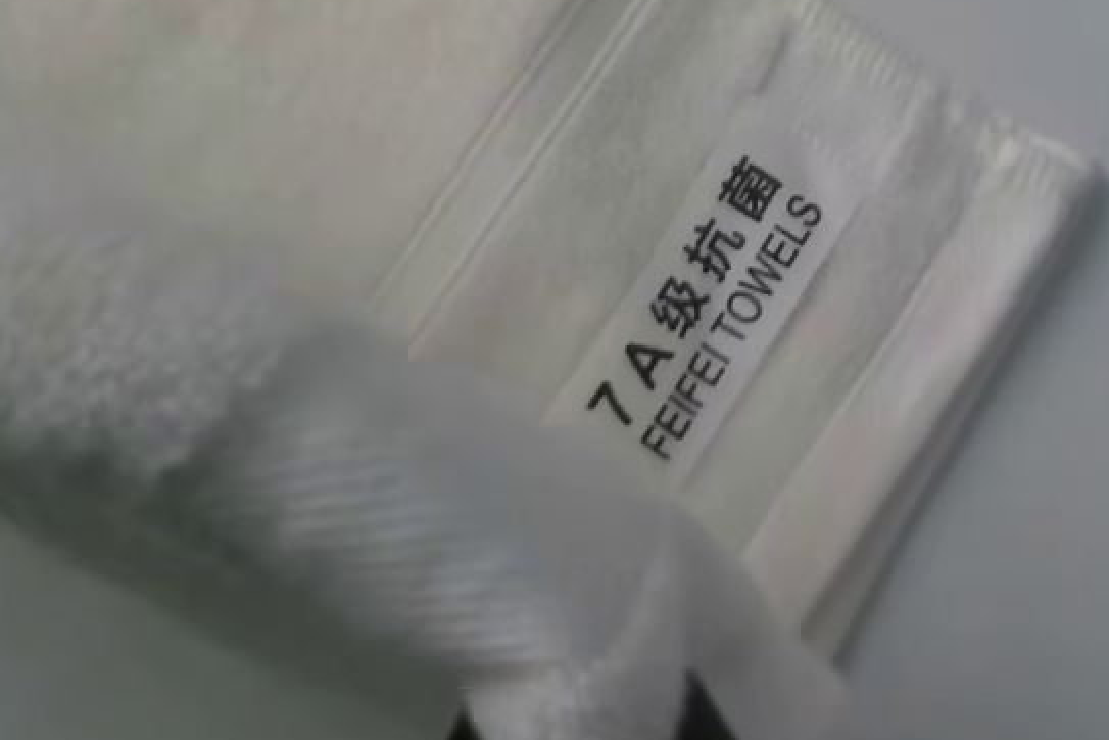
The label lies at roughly 9 inches from the camera.
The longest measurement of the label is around 3 inches.
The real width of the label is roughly 1 inch.
